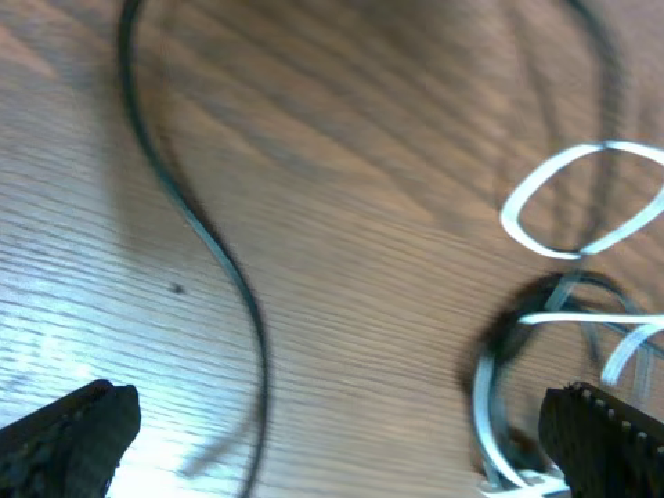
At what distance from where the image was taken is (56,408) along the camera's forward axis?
7.8 centimetres

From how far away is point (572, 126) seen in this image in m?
0.229

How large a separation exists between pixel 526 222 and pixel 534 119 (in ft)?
0.168

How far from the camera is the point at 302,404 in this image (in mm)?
207

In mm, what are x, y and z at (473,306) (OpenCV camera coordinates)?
(73, 29, 229)

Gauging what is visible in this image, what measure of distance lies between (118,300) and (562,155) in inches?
8.67

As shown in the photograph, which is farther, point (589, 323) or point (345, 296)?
point (589, 323)

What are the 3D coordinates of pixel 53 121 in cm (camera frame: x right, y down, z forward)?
(-9.5, -4.4, 15.4)

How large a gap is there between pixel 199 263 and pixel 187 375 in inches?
1.88

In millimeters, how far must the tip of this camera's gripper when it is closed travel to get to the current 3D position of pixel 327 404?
123

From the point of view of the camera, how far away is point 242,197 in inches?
7.09

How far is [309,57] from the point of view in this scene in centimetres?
17.9

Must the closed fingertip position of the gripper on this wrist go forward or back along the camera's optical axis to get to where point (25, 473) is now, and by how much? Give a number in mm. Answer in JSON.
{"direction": "back", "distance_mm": 26}

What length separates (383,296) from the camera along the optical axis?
210 millimetres

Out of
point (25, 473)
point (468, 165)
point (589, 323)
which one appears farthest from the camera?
point (589, 323)

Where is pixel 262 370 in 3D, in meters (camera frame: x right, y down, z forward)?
(-0.030, 0.053, 0.197)

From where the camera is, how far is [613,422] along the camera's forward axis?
76 millimetres

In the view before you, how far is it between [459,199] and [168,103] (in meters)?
0.134

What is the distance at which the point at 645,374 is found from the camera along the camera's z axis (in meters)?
0.287

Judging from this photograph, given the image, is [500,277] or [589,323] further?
[589,323]

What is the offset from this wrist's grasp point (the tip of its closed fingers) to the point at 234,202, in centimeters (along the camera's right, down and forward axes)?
(-4.0, -5.2, 8.4)

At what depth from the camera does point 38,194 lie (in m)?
0.157

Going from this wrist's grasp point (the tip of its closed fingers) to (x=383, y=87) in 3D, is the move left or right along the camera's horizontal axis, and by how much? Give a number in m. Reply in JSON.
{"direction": "right", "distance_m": 0.021}

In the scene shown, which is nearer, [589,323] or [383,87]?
[383,87]

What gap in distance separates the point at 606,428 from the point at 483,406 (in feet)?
0.562

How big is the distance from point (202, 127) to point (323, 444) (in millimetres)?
153

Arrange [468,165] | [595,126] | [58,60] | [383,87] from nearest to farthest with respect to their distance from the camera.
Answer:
[58,60] → [383,87] → [468,165] → [595,126]
